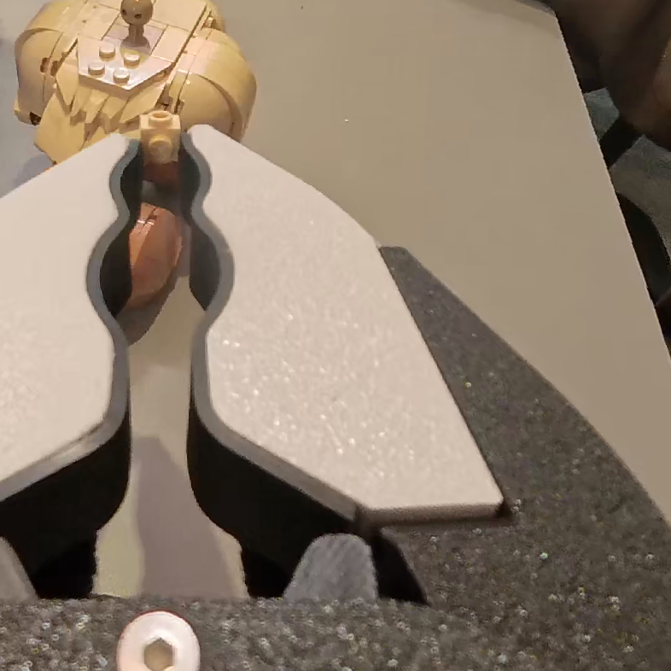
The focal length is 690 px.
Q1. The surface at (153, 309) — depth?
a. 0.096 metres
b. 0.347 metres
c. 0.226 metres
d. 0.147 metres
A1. c. 0.226 metres

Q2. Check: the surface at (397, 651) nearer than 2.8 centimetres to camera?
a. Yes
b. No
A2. b. No

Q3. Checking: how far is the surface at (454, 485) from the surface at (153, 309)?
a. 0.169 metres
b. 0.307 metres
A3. a. 0.169 metres

